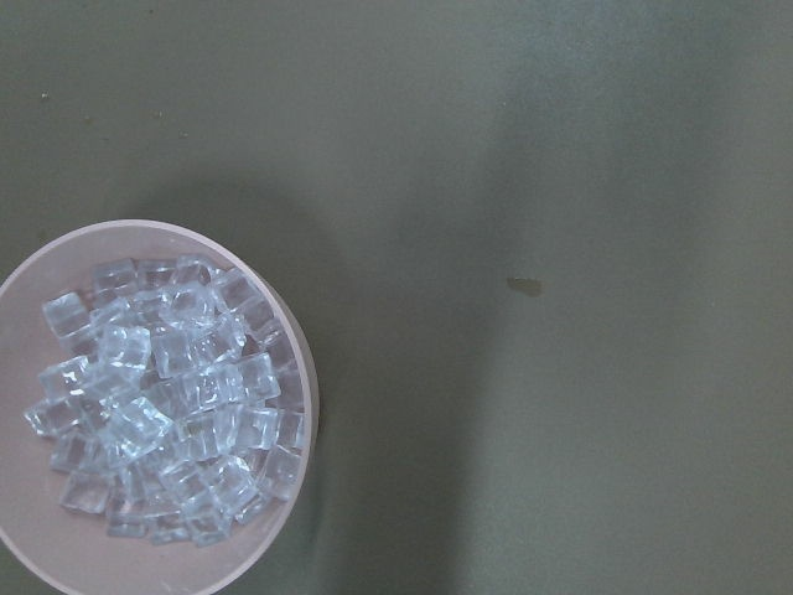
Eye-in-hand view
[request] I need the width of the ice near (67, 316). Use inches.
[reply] about 0.9 in
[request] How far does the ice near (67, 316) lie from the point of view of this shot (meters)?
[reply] about 0.338 m
